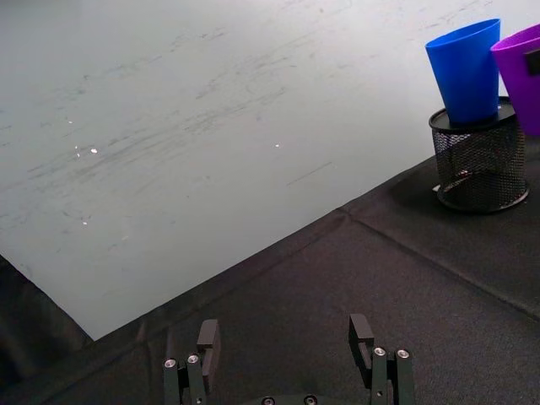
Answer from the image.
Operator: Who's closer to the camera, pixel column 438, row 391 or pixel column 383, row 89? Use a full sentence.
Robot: Of pixel column 438, row 391 and pixel column 383, row 89, nearest the camera position is pixel column 438, row 391.
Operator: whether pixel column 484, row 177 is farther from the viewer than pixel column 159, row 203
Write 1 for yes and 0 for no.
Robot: 0
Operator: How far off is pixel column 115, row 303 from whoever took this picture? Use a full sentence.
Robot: Pixel column 115, row 303 has a depth from the camera of 696 mm.
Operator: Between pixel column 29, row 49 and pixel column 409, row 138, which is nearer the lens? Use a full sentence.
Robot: Comparing pixel column 409, row 138 and pixel column 29, row 49, the smaller distance from the camera belongs to pixel column 29, row 49.
